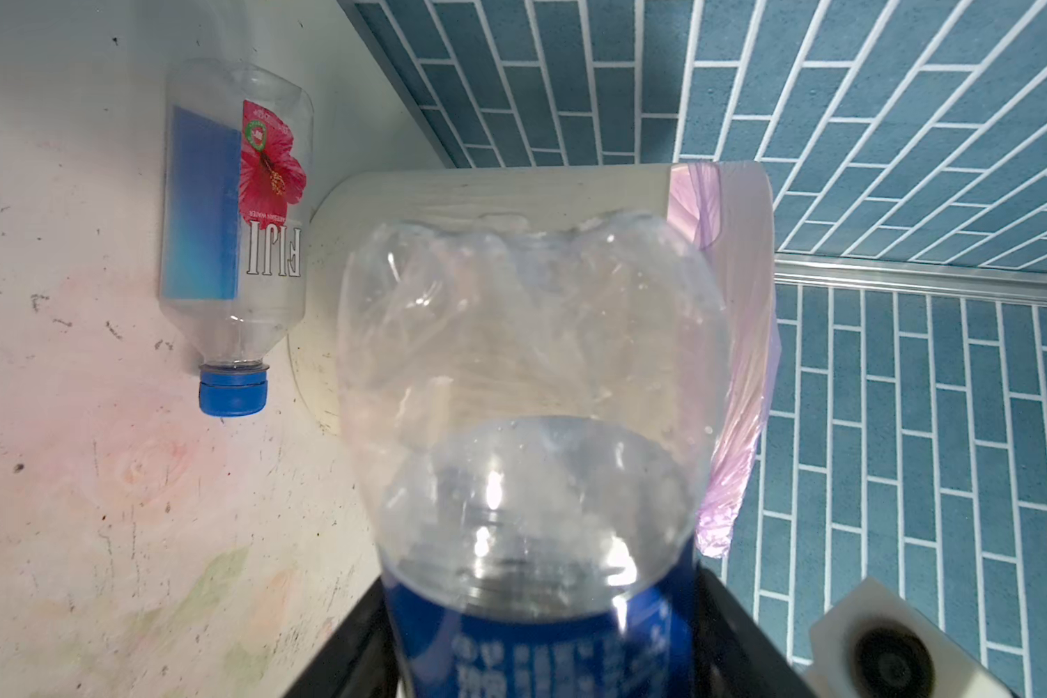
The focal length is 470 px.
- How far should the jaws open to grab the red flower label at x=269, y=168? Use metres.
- Roughly 0.030 metres.
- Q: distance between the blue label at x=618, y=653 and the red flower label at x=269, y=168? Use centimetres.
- Around 24.7 centimetres, point to point.
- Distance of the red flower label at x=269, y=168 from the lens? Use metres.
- Depth: 0.230 metres.
